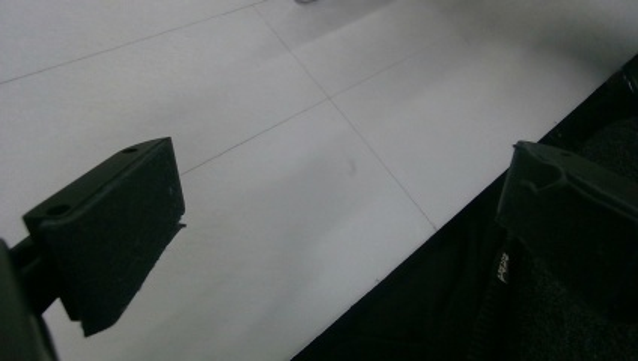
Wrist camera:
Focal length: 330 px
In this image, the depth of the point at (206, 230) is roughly 16.5 cm.
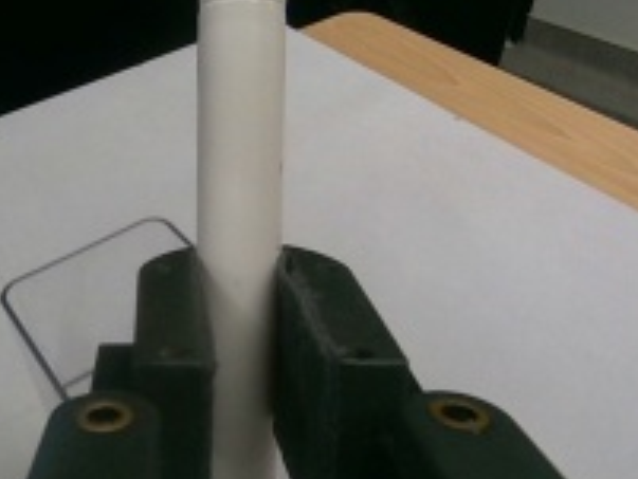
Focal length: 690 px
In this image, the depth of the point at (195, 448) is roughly 7.4 cm.
